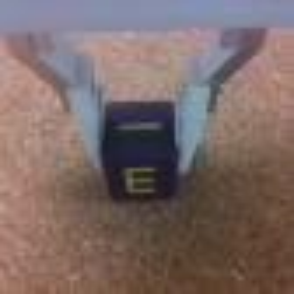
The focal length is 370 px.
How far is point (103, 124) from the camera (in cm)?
17.5
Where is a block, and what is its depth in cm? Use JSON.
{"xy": [141, 152], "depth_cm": 16.9}
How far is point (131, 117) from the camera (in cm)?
17.7
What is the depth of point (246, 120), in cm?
22.4
